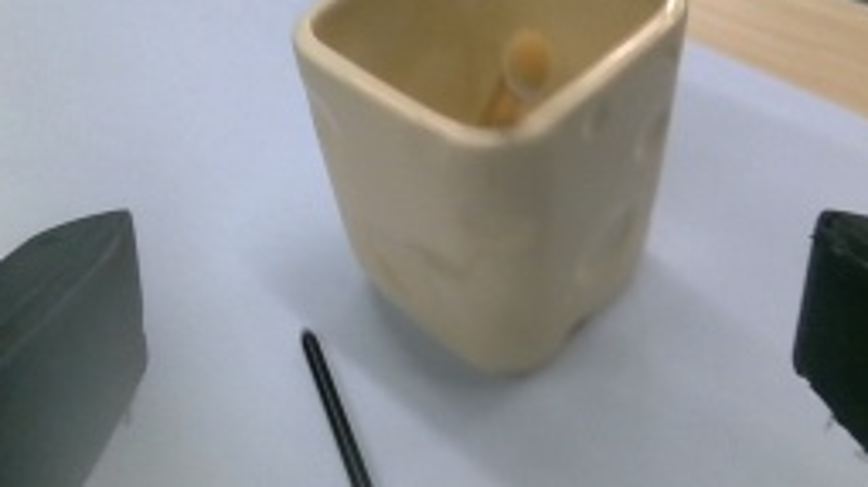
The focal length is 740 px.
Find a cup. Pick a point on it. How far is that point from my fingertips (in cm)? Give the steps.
Where the fingertips would meet: at (462, 234), depth ≈ 11.2 cm
Cup: at (498, 141), depth ≈ 15.9 cm
Ahead = object depth - fingertip depth = 15.9 - 11.2 = 4.7 cm
Right of the fingertips ≈ 1.2 cm
Down from the fingertips ≈ -1.7 cm
Total distance = sqrt(ahead^2 + right^2 + down^2) = sqrt(4.7^2 + 1.2^2 + (-1.7)^2) = 5.1 cm
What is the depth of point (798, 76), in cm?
34.5
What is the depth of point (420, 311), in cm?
24.1
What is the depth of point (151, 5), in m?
0.423
